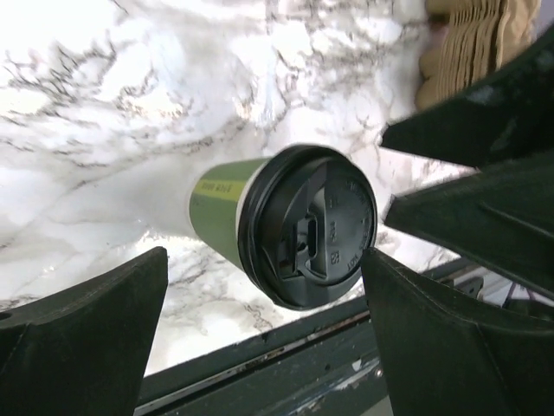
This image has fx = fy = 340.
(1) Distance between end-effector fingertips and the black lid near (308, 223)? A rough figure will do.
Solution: 3 centimetres
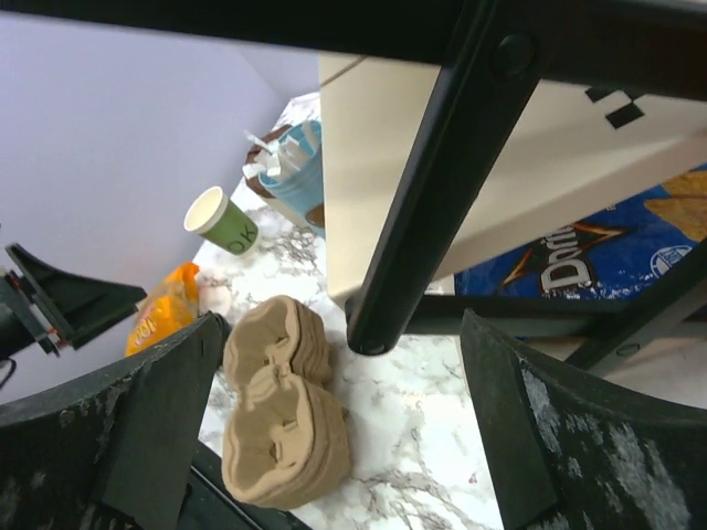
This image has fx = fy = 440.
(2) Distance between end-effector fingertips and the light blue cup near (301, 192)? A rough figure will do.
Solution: 38 centimetres
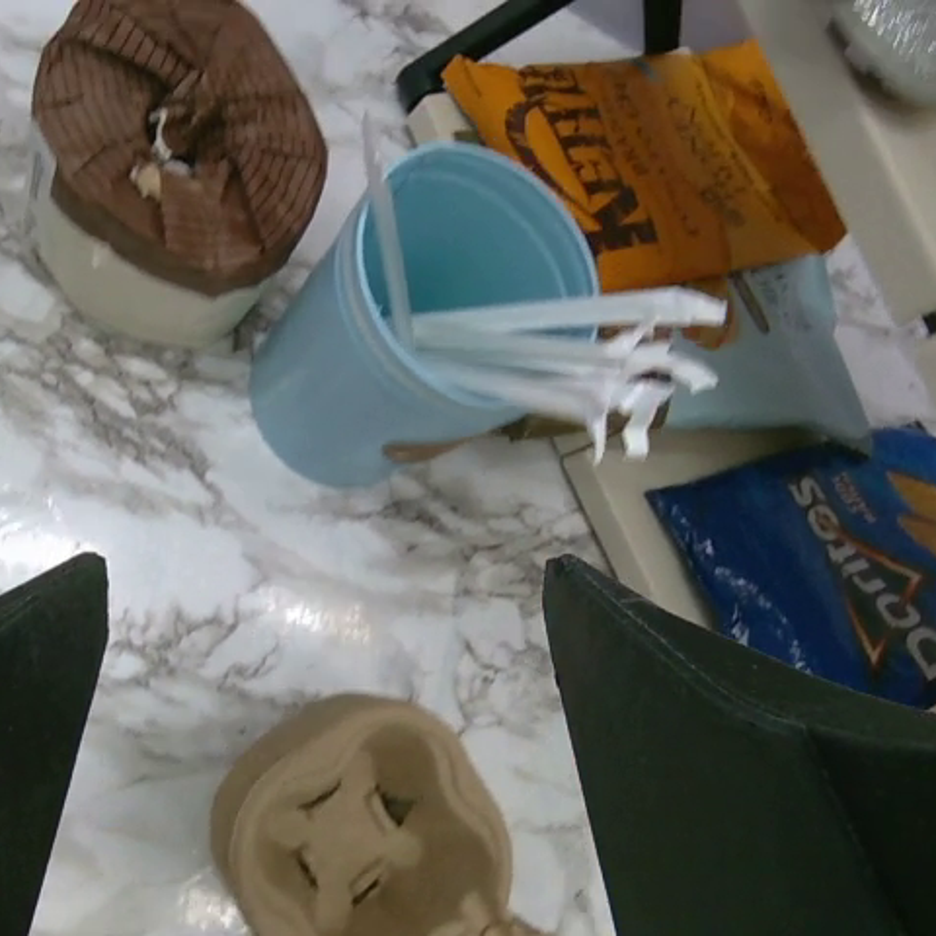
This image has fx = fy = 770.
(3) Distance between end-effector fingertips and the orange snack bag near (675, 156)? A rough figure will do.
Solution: 44 centimetres
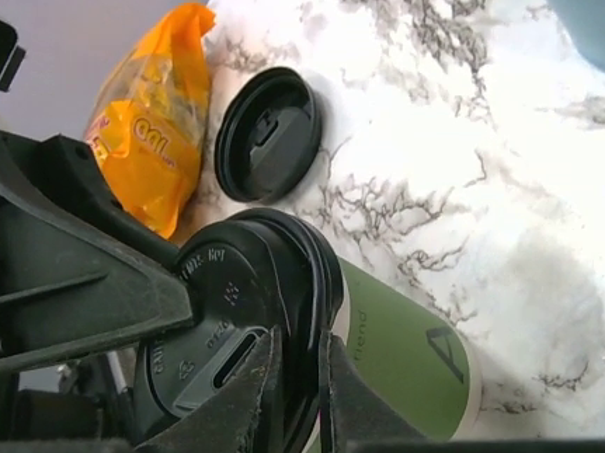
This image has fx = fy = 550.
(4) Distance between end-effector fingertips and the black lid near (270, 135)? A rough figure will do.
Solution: 26 centimetres
